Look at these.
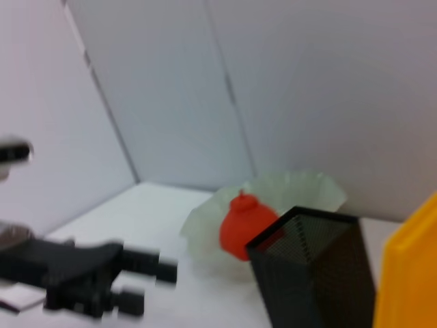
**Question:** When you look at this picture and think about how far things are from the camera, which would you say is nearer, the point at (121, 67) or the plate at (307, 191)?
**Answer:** The plate at (307, 191).

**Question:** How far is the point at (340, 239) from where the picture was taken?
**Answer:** 319 millimetres.

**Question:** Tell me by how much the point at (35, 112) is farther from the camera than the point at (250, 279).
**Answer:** 355 millimetres.

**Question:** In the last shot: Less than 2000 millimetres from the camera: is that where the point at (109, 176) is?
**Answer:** Yes.

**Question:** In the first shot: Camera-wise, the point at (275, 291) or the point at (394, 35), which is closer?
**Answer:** The point at (275, 291).

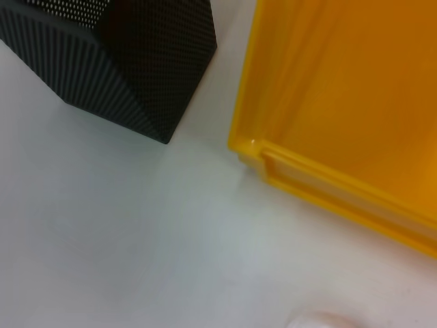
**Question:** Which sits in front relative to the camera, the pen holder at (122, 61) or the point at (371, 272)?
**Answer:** The pen holder at (122, 61).

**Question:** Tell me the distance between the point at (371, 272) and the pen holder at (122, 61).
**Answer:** 156 millimetres.

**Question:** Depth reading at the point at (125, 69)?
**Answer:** 161 millimetres.

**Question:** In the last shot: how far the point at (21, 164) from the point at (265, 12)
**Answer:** 176 millimetres.

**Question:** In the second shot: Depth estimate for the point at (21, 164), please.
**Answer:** 244 millimetres.

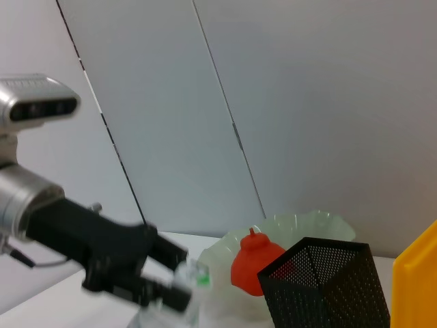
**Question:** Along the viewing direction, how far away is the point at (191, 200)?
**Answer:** 847 millimetres.

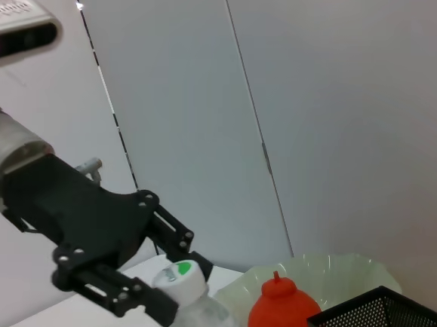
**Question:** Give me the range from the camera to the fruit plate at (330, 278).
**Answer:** 580 millimetres.

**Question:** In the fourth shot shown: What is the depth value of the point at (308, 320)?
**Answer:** 345 millimetres.

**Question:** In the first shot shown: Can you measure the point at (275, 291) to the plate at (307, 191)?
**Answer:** 266 millimetres.

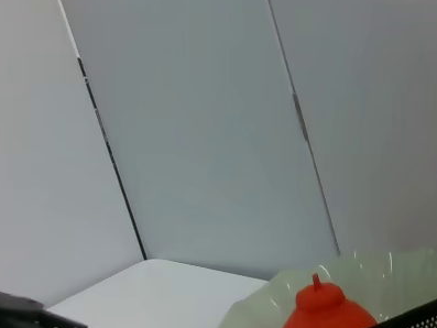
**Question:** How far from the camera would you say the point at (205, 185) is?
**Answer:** 835 millimetres.

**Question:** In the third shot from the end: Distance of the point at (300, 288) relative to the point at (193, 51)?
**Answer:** 477 millimetres.

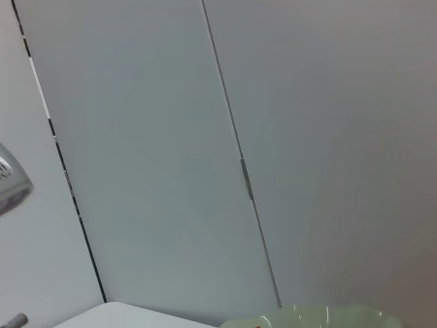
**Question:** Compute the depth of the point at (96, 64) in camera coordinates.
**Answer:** 803 millimetres.

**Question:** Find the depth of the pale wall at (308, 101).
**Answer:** 554 millimetres.

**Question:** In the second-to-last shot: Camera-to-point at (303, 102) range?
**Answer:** 648 millimetres.

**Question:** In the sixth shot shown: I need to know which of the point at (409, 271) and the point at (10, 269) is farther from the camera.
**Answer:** The point at (10, 269).

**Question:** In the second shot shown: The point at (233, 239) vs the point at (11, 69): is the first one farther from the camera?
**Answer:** No.

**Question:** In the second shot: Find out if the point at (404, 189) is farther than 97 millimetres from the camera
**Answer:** Yes.

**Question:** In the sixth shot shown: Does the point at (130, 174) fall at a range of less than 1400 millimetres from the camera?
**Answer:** Yes.

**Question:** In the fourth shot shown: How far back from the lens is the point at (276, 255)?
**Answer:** 694 millimetres.

